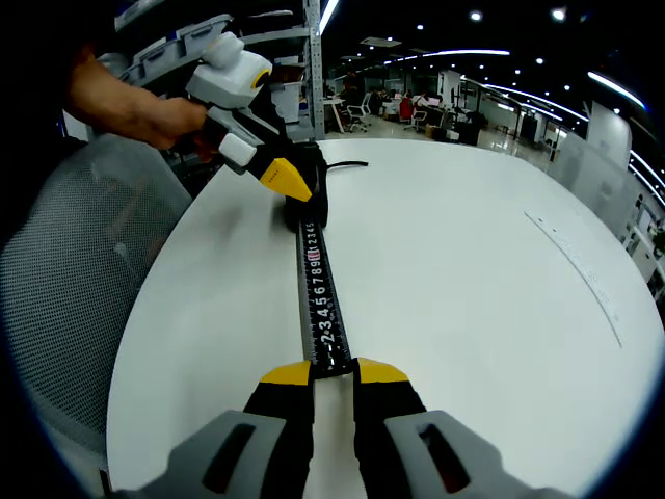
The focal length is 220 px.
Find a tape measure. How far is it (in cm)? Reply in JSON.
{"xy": [324, 333], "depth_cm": 12.8}
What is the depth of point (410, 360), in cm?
13.2
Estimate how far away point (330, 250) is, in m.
0.22
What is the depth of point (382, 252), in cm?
21.2
